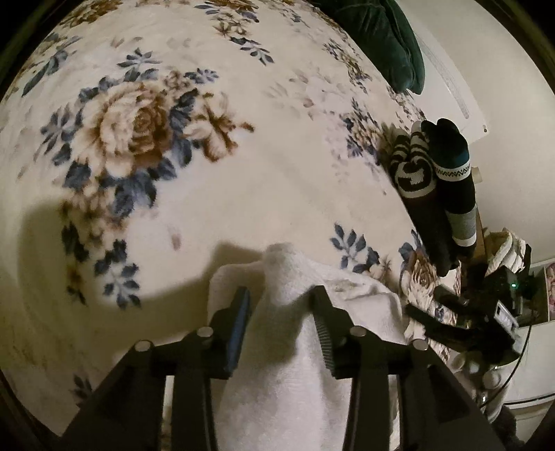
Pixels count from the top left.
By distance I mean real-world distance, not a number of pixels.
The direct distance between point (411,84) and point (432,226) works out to 0.836m.
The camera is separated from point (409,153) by 0.368m.
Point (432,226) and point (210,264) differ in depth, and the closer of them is point (210,264).
